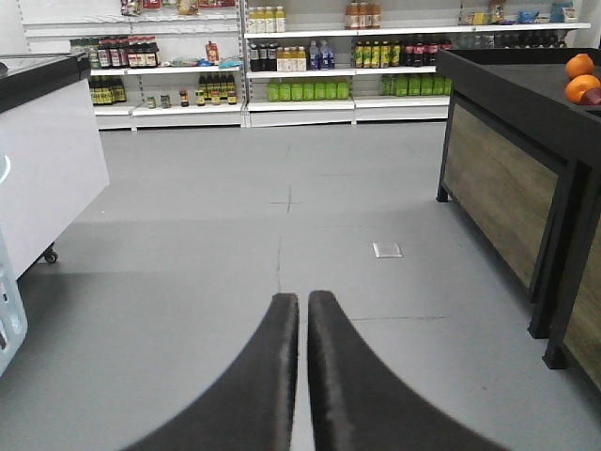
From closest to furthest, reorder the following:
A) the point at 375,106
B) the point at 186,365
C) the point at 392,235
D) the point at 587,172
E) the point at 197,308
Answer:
the point at 587,172 → the point at 186,365 → the point at 197,308 → the point at 392,235 → the point at 375,106

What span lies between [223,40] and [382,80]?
56.18 inches

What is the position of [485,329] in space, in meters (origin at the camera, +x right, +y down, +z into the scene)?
(0.618, 0.391, 1.537)

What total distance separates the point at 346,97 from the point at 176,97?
59.84 inches

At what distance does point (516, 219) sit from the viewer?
159.7 cm

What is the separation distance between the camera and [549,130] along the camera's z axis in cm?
124.4

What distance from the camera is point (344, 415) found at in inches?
2.64

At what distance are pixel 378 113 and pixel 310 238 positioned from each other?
210.3cm

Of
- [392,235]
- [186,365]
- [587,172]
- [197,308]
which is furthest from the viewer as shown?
[392,235]

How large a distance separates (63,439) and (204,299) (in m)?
0.64

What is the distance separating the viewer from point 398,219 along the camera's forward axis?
229.7 centimetres

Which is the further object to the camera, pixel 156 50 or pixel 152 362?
pixel 156 50

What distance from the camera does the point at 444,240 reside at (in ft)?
6.88

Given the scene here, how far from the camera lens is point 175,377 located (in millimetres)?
1400

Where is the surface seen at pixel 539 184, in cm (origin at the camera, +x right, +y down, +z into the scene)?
(73.5, -7.8, 142.5)

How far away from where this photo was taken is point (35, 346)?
154.5cm

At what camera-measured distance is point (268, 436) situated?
0.06m

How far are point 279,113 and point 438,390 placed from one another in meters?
2.97

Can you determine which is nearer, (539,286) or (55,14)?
(539,286)

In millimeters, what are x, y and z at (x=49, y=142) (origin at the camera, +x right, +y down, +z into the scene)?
(-780, -214, 1477)

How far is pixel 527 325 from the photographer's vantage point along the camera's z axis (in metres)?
1.55

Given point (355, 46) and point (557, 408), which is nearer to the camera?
point (557, 408)

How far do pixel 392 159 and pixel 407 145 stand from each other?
1.149 ft
